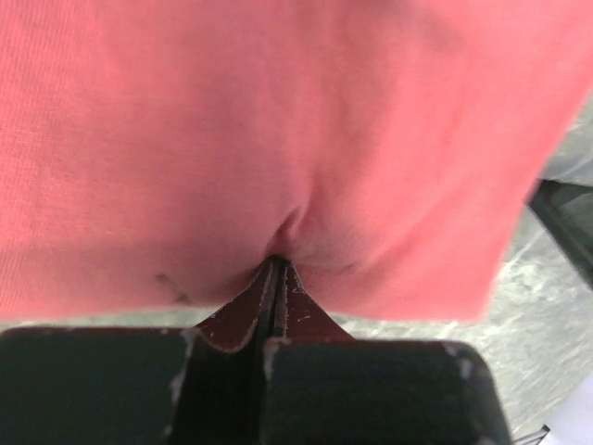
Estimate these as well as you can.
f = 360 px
Input: For this image, is the camera closer to the spot at pixel 456,305 or not, when compared with the spot at pixel 217,223? Return JSON.
Output: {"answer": false}
Input: Depth of the spot at pixel 124,122 from the viewer, in metres? Return JSON.
Output: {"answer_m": 0.103}
Input: Work out which of the spot at pixel 268,19 and the spot at pixel 410,407 is closer to the camera. Return JSON.
Output: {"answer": "spot at pixel 410,407"}
Input: Could you check if the spot at pixel 310,24 is closer to the camera than 0.064 m? Return JSON.
Output: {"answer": false}
Input: I'd like the distance from the camera to the spot at pixel 350,319. In metres, please. Return JSON.
Output: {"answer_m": 0.218}
Input: What's the spatial distance between the spot at pixel 410,407 and the spot at pixel 310,24, in metres? Return JSON.
Output: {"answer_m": 0.111}
